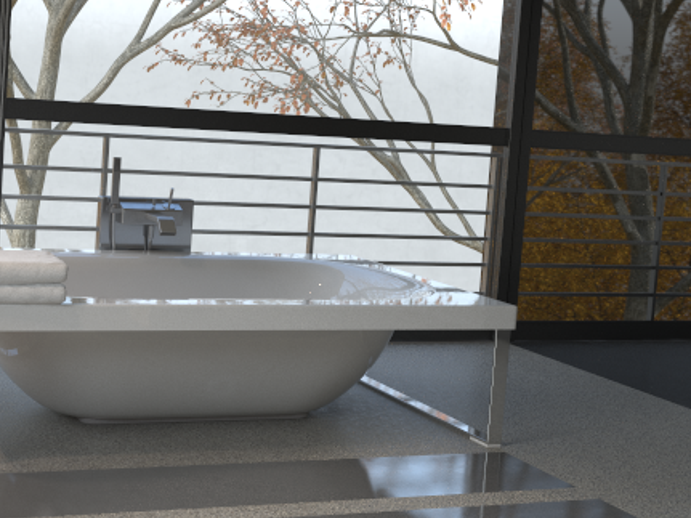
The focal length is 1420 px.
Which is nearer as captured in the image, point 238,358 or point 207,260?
point 238,358

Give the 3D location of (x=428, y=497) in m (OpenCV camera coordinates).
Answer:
(0.25, 0.73, 4.37)

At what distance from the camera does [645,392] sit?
20.6 ft

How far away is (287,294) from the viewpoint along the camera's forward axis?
19.1 feet

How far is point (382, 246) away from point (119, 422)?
4003 millimetres

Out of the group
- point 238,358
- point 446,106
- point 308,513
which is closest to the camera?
point 308,513

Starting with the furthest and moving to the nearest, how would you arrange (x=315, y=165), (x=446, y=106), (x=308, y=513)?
(x=315, y=165)
(x=446, y=106)
(x=308, y=513)

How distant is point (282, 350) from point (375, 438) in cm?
47

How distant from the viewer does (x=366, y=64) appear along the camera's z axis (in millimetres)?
8607

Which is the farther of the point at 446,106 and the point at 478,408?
the point at 446,106

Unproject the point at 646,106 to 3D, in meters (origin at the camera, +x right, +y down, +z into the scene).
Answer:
(1.32, -0.67, 6.27)

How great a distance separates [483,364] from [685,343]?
987 millimetres

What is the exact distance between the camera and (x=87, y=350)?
183 inches

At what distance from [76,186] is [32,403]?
106 inches

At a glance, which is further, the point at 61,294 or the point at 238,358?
the point at 238,358

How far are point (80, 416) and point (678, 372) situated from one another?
2594 millimetres

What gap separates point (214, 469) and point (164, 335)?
497 millimetres

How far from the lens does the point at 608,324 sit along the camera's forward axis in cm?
651

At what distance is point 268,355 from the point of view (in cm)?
492

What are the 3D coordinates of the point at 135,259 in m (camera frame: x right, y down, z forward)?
(-0.84, 0.00, 5.63)

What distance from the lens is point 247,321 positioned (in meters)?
4.60

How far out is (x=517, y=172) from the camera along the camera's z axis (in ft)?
23.6

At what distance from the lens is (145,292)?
560cm
